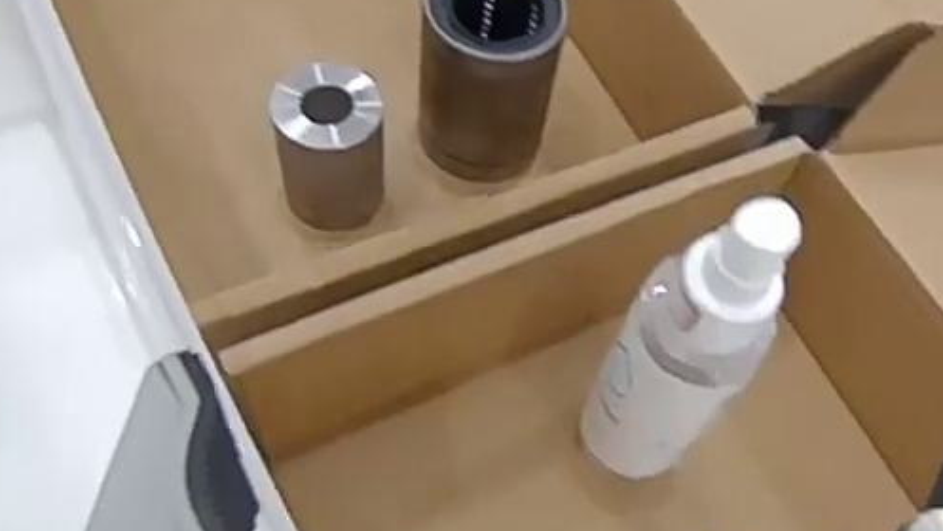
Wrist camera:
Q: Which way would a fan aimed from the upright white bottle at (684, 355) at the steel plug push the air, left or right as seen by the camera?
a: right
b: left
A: b: left
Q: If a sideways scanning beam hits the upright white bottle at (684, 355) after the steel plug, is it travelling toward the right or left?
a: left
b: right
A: b: right
